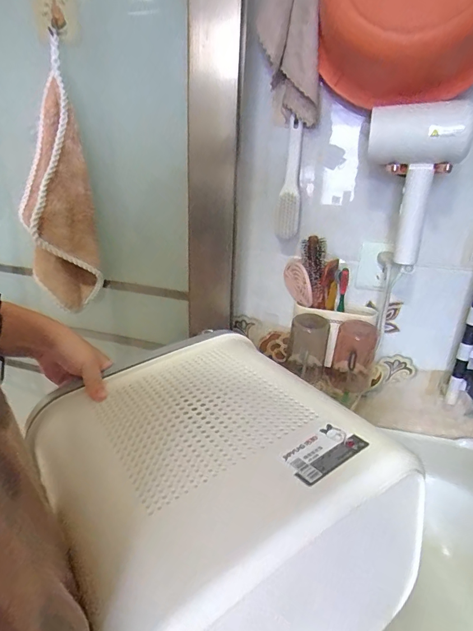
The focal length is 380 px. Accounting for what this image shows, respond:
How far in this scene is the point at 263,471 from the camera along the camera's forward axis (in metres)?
0.345

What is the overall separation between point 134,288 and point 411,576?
557 millimetres

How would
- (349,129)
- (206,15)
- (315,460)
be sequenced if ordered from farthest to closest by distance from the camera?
1. (349,129)
2. (206,15)
3. (315,460)

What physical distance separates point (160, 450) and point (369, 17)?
1.508 feet

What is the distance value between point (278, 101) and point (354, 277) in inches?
11.69

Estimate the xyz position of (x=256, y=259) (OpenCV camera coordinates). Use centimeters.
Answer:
(3.7, -10.1, 68.1)

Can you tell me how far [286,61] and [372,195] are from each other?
0.221 meters

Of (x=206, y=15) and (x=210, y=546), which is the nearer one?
(x=210, y=546)

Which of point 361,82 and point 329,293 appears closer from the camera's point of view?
point 361,82

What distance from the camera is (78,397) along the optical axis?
0.480 meters

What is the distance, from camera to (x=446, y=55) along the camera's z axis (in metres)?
0.361

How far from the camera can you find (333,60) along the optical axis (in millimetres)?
451

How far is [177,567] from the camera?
27.3 cm

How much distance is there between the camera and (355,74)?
1.412 ft

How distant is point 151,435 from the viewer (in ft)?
1.350

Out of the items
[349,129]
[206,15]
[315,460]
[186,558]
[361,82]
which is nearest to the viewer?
[186,558]

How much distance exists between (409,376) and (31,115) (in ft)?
4.751

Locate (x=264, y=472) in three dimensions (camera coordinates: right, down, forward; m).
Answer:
(0.025, 0.142, 0.345)

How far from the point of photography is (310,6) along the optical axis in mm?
460

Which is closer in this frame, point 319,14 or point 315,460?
point 315,460

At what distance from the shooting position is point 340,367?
655 millimetres

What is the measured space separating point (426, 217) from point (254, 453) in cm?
39.7

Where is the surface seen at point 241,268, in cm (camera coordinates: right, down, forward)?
(0.9, -8.7, 70.4)
